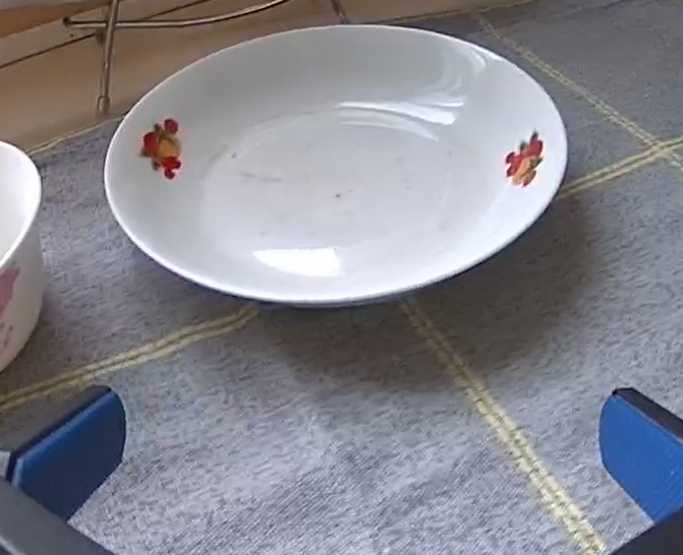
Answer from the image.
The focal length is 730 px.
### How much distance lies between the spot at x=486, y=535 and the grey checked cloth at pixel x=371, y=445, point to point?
0.045m.

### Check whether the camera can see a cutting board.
No.

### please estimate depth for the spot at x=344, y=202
0.291m.

